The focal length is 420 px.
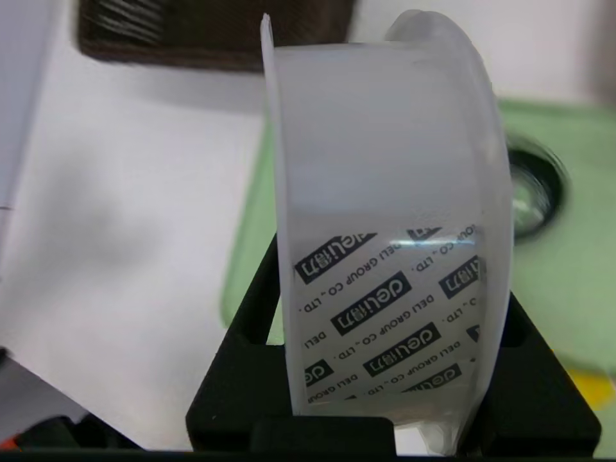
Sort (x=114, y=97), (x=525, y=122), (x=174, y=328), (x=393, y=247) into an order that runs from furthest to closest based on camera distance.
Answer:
(x=114, y=97) > (x=174, y=328) > (x=525, y=122) > (x=393, y=247)

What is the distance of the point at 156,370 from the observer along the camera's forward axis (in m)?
0.48

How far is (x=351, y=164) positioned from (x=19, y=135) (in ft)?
2.35

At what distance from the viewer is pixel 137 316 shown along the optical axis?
50.5cm

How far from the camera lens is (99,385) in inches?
20.66

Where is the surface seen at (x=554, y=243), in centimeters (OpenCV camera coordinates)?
(18.8, 0.9, 30.6)

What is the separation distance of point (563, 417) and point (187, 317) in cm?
44.8

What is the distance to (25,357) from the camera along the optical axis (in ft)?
1.95

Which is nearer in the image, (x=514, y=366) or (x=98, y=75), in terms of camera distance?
(x=514, y=366)

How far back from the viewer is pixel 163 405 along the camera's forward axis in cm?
47.3

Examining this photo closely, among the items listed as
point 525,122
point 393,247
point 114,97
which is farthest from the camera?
point 114,97

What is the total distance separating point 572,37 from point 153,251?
46.8cm

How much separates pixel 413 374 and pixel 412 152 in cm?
3.8

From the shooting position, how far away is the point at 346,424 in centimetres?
6.0

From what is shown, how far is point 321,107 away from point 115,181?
535mm

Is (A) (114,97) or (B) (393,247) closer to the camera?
(B) (393,247)

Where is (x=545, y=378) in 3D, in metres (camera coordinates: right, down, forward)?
(0.040, 0.025, 0.068)

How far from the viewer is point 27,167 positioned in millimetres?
633

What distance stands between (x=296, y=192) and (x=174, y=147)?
47.2cm

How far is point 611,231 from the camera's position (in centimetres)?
28.9

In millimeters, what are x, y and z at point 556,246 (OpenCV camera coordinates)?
(189, 11, 304)

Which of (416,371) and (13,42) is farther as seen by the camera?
(13,42)

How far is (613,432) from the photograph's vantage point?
277 millimetres
